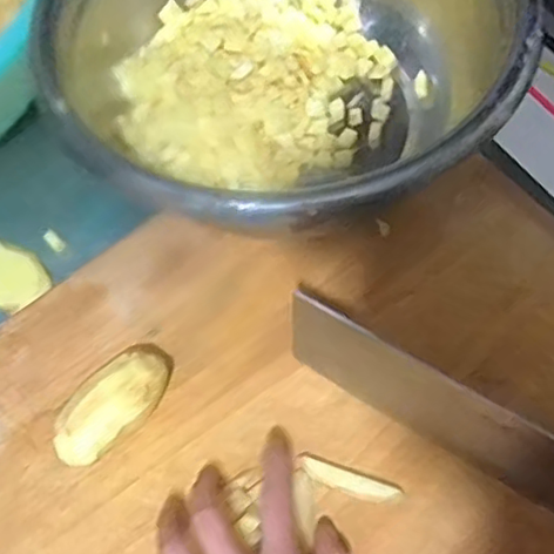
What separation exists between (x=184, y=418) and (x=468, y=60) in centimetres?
33.5

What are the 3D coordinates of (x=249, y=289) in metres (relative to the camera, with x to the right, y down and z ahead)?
(-0.020, 0.009, 0.517)

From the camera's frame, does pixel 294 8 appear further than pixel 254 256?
Yes

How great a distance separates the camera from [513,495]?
0.43 meters

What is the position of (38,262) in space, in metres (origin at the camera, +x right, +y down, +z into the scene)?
(-0.186, -0.011, 0.565)

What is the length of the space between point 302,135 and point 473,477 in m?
0.28

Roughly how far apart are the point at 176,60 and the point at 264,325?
22.2 cm

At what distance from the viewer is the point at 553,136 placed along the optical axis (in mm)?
1531

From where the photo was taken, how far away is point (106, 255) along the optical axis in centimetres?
55.2

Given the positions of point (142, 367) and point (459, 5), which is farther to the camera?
point (459, 5)

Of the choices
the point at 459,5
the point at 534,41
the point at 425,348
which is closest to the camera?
the point at 534,41

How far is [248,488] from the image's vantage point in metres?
0.45

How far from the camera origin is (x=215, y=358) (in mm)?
499

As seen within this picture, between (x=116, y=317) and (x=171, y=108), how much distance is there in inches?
6.47

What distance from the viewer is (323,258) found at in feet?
1.69

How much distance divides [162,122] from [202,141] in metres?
0.04

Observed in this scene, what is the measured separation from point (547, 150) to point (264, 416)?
1287 mm

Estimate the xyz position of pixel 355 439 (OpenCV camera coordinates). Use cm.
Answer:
(5.2, 10.8, 46.7)

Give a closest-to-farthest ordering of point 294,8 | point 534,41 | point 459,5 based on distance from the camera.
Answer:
point 534,41 < point 459,5 < point 294,8

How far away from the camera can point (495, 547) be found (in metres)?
0.42

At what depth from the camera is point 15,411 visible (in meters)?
0.49

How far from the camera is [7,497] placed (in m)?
0.46

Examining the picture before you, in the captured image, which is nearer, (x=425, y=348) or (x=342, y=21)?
(x=425, y=348)
